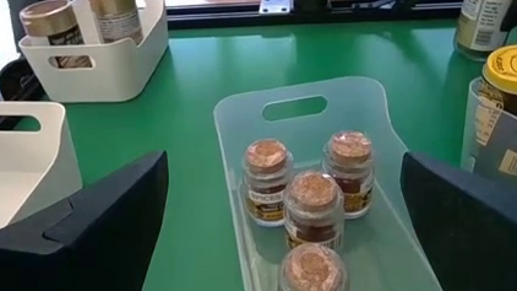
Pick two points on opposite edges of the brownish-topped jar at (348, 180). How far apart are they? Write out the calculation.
Physical size ≈ 6.8 cm
Edges: (348, 131), (348, 217)
Size in pixels = 217 − 131 = 86 px
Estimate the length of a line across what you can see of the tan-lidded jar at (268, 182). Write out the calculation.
Physical size ≈ 6.7 cm
Edges: (268, 139), (268, 226)
Size in pixels = 226 − 139 = 87 px
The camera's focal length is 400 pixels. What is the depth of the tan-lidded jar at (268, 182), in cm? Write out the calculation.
Depth = focal length × physical size ÷ size in pixels = 400 × 6.7 ÷ 87 = 30.8 cm
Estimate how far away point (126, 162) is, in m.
0.398
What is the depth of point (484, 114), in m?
0.304
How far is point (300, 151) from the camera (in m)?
0.346
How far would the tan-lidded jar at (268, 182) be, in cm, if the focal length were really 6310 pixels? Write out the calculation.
Depth = focal length × physical size ÷ size in pixels = 6310 × 6.7 ÷ 87 = 485.9 cm
